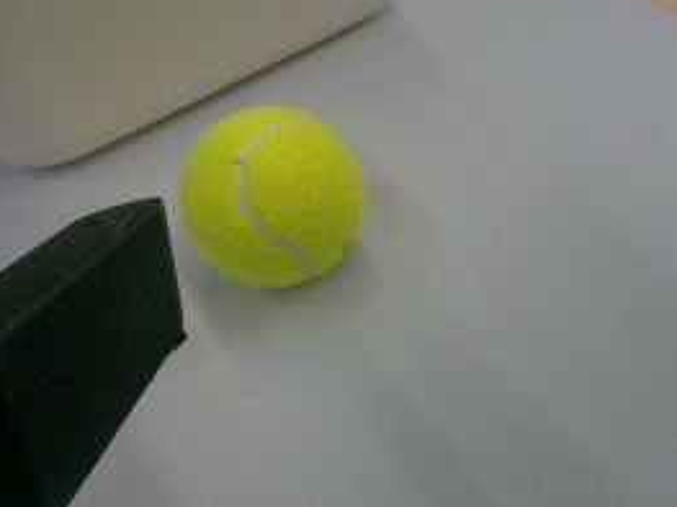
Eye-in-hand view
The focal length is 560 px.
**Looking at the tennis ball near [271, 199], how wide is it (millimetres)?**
Roughly 63 mm.

